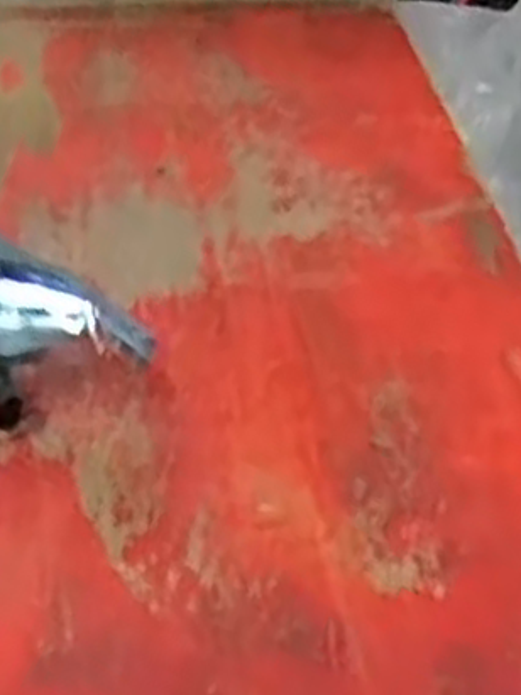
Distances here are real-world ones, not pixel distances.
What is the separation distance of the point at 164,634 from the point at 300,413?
0.401ft

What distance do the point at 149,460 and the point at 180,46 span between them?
404 mm

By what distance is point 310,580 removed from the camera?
1.497 ft

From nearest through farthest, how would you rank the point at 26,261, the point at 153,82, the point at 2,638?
1. the point at 2,638
2. the point at 26,261
3. the point at 153,82

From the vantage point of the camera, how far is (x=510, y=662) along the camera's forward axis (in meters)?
0.442

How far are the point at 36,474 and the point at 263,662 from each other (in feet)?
0.395

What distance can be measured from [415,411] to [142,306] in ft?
0.456

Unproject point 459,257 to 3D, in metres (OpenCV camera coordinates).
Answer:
(0.103, -0.046, 0.635)

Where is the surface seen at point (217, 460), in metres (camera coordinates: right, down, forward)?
(-0.017, 0.045, 0.502)

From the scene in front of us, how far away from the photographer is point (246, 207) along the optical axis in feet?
2.140

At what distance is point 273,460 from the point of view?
1.654ft

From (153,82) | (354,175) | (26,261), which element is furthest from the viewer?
(153,82)

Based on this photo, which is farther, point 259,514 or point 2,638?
point 259,514

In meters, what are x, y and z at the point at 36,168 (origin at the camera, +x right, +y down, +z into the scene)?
(-0.124, -0.099, 0.676)

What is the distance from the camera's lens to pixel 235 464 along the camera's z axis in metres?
0.501

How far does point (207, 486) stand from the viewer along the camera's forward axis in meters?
0.491

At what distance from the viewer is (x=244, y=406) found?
20.77 inches

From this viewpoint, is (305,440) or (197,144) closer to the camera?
(305,440)

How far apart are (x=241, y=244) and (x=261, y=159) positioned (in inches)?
3.41

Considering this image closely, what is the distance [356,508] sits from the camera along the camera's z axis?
48.4 centimetres

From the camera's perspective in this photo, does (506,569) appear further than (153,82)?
No

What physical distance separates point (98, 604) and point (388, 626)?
4.02 inches

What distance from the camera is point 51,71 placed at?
0.769 metres
